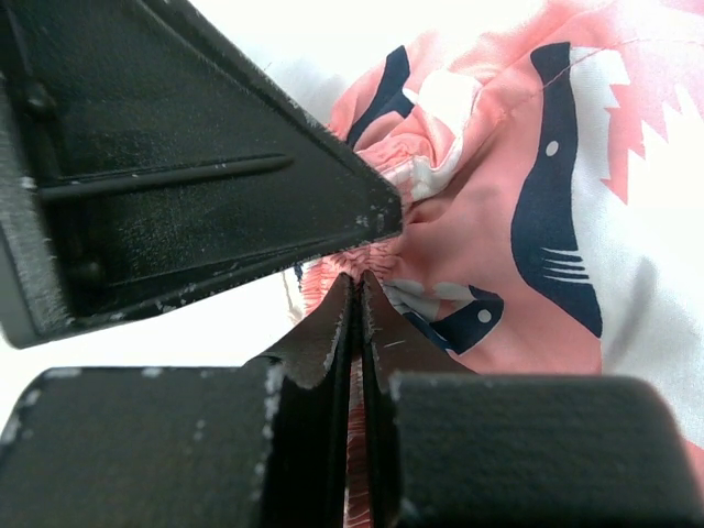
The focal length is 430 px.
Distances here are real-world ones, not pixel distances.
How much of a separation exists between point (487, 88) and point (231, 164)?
10.8 centimetres

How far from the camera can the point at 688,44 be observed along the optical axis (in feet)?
0.44

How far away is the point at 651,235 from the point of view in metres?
0.13

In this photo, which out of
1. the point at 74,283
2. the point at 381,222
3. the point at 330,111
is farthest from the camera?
the point at 330,111

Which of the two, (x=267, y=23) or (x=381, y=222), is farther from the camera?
(x=267, y=23)

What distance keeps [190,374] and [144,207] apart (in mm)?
64

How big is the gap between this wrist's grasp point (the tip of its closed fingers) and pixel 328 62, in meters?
0.12

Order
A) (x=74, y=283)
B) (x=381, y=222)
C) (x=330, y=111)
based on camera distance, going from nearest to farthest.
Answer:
(x=74, y=283), (x=381, y=222), (x=330, y=111)

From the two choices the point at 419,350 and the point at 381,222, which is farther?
the point at 381,222

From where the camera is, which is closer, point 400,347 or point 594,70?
point 400,347

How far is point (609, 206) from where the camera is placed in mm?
137

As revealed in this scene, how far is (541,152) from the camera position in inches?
5.79

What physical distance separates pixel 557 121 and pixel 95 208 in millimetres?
146

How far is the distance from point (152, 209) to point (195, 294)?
2.1 centimetres

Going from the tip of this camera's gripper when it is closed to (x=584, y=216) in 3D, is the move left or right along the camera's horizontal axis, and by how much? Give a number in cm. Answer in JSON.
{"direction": "right", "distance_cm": 7.9}

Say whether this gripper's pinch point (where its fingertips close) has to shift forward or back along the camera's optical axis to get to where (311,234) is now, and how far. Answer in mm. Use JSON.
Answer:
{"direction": "back", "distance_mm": 38}

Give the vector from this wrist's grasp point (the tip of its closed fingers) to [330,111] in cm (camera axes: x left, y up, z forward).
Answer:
(0.7, 8.4, 4.1)

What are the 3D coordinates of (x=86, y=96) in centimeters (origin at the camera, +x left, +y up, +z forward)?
(5.0, 3.2, 8.1)

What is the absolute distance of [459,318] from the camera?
149 mm

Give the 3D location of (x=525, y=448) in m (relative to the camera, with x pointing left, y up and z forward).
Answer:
(-0.013, -0.013, 0.030)

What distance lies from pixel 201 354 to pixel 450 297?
4.78 inches

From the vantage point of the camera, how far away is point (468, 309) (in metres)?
0.15

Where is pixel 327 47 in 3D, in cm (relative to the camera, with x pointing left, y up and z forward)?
(1.0, 10.1, 20.1)

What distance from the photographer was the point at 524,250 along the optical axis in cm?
14.2

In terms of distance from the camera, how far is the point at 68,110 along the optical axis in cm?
8.0

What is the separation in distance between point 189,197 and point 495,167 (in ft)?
0.34

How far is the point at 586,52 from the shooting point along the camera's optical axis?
14.8 cm
